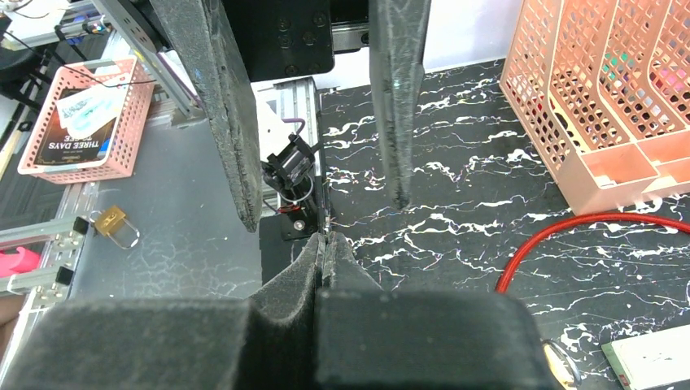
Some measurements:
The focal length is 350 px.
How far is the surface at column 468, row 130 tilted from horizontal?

0 deg.

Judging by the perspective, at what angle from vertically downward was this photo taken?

32 deg.

